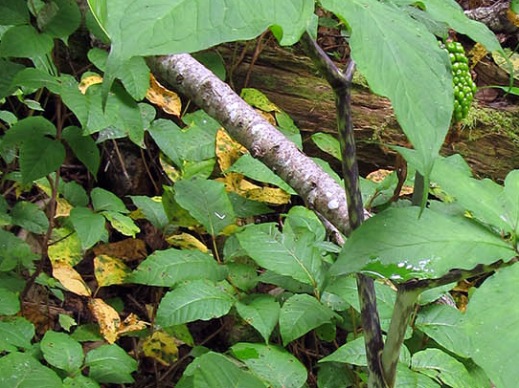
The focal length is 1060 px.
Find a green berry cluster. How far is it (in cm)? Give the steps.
Position in the image: (460, 79)
Edges: (456, 40), (463, 118)
Size in pixels = √((463 - 456)² + (118 - 40)²) = 78 px
Real size ≈ 6.5 cm
Distance = focal length × real size / size in pixels = 1060 × 6.5 / 78 = 88.3 cm
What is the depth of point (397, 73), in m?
0.682
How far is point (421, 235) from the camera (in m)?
0.762
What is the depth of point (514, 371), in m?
0.692
